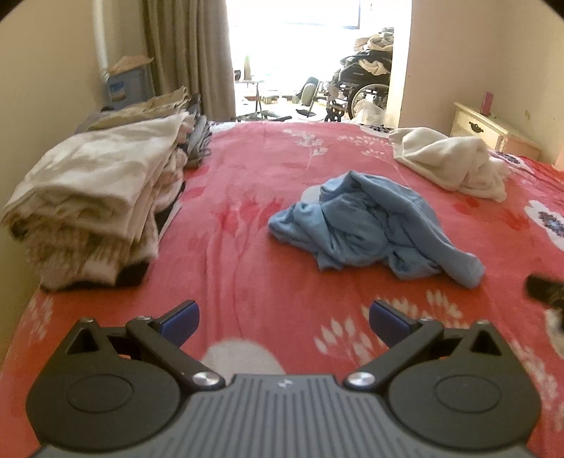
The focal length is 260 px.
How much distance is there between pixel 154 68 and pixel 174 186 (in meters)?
1.43

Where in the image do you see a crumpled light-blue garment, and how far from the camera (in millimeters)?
(373, 225), 321 millimeters

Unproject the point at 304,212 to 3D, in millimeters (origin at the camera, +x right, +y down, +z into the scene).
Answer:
(28, -39, 365)

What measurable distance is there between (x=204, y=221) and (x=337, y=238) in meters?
0.21

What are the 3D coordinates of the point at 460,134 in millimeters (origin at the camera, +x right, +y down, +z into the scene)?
(1112, -671, 1270)

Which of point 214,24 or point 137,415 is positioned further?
point 214,24

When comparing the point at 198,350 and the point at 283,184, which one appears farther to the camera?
the point at 283,184

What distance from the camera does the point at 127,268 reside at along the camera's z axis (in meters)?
0.31

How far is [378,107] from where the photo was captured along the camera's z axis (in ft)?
5.46

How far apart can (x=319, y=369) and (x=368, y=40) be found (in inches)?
88.65

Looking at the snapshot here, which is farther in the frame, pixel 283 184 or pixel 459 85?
pixel 459 85

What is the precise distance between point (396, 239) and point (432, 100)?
5.293 feet

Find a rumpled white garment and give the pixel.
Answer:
(454, 163)

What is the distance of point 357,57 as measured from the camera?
1606 mm

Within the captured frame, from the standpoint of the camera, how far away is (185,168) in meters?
0.56

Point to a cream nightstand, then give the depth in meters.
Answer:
(490, 130), 0.974 meters

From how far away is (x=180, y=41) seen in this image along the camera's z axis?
3.718 feet

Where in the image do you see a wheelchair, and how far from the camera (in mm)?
(363, 88), 1708 mm

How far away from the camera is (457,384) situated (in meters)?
0.05

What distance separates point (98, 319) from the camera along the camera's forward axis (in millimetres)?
267

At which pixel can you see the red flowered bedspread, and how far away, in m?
(246, 275), 0.329 m

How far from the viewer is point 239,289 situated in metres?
0.31
